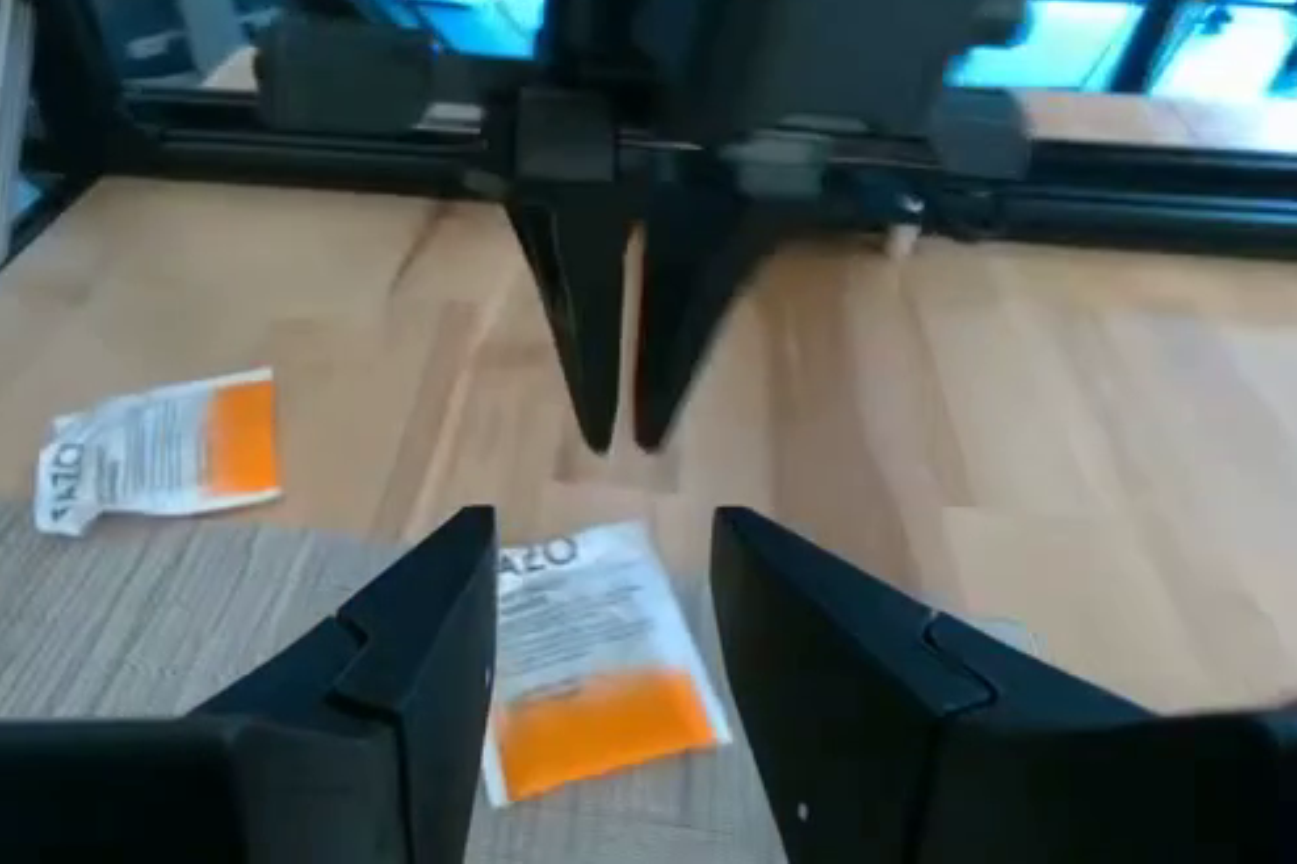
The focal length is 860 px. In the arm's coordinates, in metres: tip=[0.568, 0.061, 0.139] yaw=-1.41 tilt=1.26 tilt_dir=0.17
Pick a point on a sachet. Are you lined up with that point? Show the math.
Sachet: pixel (589, 668)
Where the gripper would land if lowered vertically: below the image
Gap right in the image ≈ 0.000 m
Gap up in the image ≈ 0.066 m
Image right, in the arm's axes = (cos(yaw), sin(yaw)) = (cos(-1.41), sin(-1.41)) = (0.160, -0.987)
Image up, in the arm's axes = (-sin(yaw), cos(yaw)) = (0.987, 0.160)
Move = gap right * image right + gap up * image up = 0.000 * (0.160, -0.987) + 0.066 * (0.987, 0.160) = (0.065, 0.011) m
Target = tip + move = (0.568, 0.061) + (0.065, 0.011) = (0.633, 0.072) m
Length of the move = sqrt(0.065^2 + 0.011^2) = 0.066 m
Lined up (within 0.02 m)? 0.066 >= 0.02, so no
